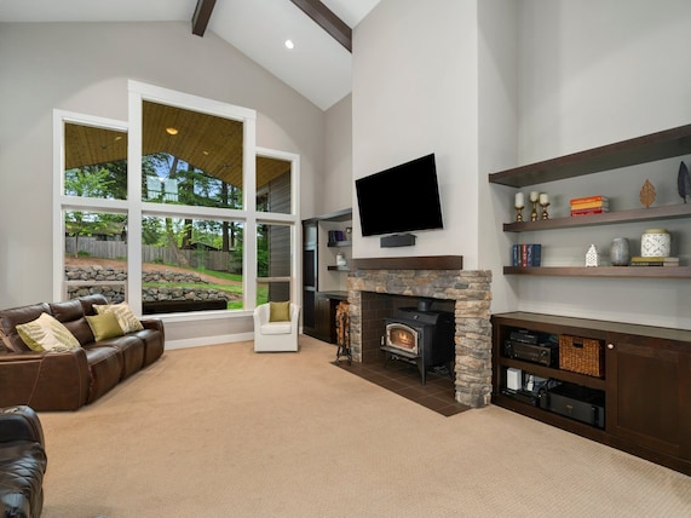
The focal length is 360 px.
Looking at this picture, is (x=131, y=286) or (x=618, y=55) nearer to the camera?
(x=618, y=55)

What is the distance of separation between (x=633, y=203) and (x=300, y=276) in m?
5.24

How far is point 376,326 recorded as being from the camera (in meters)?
5.26

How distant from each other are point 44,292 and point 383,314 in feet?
15.9

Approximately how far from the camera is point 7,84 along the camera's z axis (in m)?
4.67

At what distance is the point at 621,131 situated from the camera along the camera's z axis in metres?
3.29

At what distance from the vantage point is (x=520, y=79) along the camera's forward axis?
4.03 meters

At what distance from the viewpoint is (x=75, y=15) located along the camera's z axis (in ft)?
16.5

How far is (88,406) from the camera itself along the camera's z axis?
347cm

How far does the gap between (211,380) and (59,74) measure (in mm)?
4875

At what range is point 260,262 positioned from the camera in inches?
269

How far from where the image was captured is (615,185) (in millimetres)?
3367

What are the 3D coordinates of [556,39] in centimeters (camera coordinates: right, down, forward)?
(213, -223, 375)

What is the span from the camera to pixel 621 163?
3.22m

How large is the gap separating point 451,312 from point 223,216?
4.26 meters

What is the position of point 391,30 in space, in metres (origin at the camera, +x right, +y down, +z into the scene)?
(0.59, -2.96, 4.69)

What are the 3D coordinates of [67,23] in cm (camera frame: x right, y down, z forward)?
(-407, -344, 507)

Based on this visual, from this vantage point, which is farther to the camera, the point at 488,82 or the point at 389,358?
the point at 389,358

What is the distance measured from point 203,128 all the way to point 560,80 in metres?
5.44

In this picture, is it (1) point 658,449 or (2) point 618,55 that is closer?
(1) point 658,449

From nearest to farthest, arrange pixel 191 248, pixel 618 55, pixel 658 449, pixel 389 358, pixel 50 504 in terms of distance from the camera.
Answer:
pixel 50 504
pixel 658 449
pixel 618 55
pixel 389 358
pixel 191 248

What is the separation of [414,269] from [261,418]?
225cm

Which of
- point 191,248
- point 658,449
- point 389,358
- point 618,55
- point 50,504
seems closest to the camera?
point 50,504
